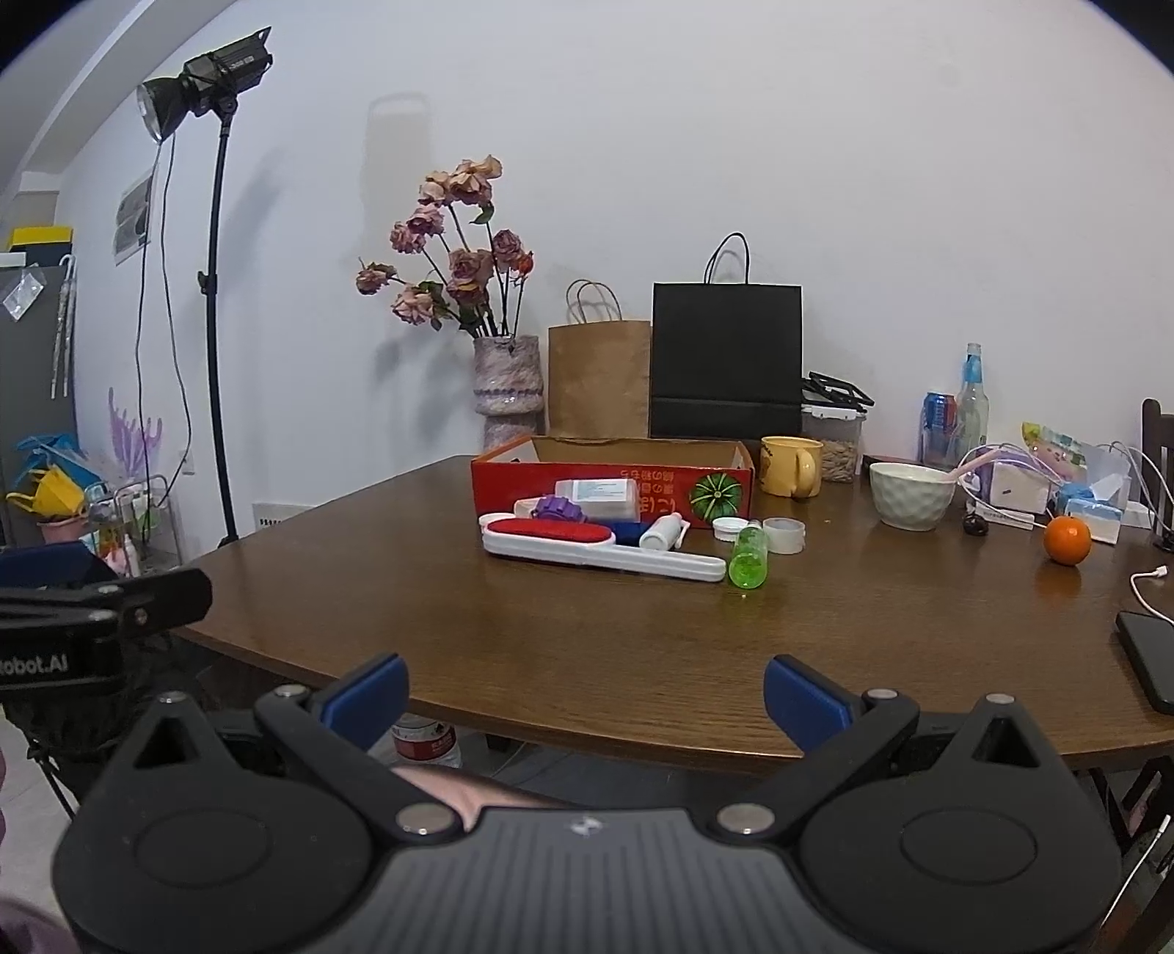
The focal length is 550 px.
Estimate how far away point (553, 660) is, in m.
0.349
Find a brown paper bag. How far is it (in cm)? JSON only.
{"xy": [596, 372], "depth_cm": 97.2}
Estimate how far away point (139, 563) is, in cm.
147.8
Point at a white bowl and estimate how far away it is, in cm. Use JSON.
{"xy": [910, 498], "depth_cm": 57.0}
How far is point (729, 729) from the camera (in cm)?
27.3
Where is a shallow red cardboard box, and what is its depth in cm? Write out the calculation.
Position in the image: (523, 468)
Endpoints: (472, 475), (752, 483)
Apparent size = √((752 - 472)² + (483 - 475)²) = 280 px
True size ≈ 32.8 cm
Depth = focal length × true size / apparent size = 550 × 32.8 / 280 = 64.4 cm
